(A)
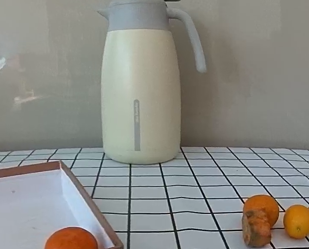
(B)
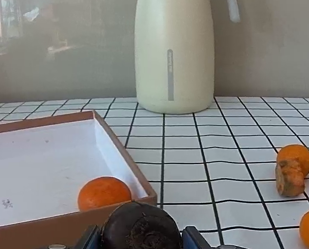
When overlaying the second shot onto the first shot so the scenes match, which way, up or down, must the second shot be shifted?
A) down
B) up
A
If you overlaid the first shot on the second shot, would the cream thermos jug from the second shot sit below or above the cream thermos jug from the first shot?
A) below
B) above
B
